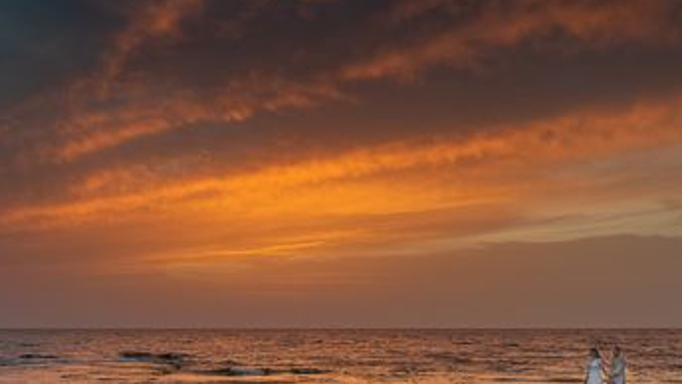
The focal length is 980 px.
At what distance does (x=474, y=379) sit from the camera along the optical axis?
232 feet

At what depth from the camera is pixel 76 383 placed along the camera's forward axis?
65816 millimetres

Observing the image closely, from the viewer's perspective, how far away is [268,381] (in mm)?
71453

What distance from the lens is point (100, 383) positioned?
6621 cm

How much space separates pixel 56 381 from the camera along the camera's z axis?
223 feet
